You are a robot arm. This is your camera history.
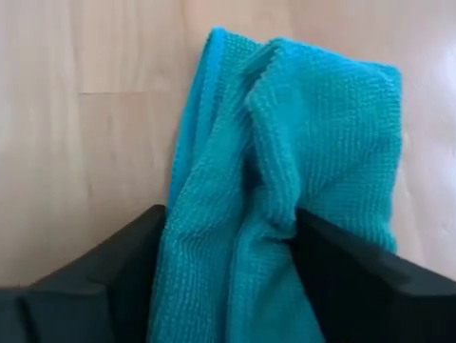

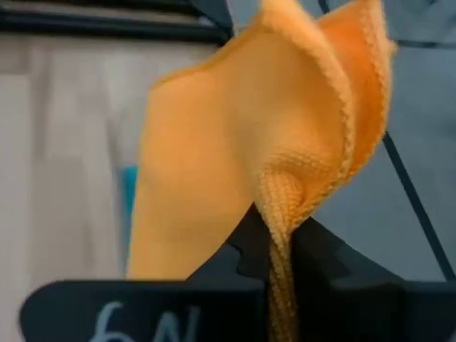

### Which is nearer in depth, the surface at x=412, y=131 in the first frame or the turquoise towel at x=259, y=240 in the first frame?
the turquoise towel at x=259, y=240 in the first frame

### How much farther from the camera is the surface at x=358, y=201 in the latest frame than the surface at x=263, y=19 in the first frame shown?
1418 mm

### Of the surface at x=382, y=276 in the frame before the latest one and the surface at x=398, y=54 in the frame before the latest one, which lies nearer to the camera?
the surface at x=382, y=276 in the frame before the latest one

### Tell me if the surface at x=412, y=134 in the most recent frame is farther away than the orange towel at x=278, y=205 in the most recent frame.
yes

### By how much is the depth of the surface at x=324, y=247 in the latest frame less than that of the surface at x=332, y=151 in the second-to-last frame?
25 mm

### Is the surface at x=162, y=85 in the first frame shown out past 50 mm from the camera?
yes

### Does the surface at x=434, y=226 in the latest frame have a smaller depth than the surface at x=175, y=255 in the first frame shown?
no

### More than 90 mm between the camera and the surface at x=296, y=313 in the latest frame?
no

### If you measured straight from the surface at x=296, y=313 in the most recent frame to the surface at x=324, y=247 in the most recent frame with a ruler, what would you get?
17 mm

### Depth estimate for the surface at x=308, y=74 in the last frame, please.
102 mm

